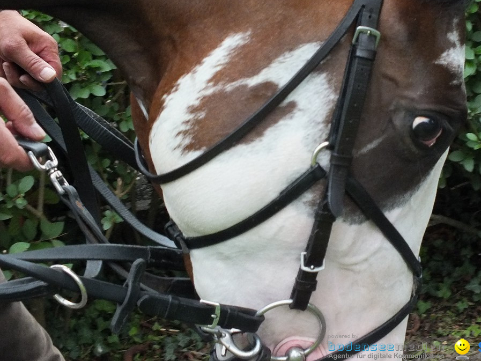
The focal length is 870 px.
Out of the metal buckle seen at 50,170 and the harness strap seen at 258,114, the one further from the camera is the metal buckle.
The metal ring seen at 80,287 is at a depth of 910 mm.
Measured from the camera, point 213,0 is 891 mm away.
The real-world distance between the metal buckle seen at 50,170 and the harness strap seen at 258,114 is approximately 290 mm.
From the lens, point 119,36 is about 948 mm away.
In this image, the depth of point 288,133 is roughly 868 mm.
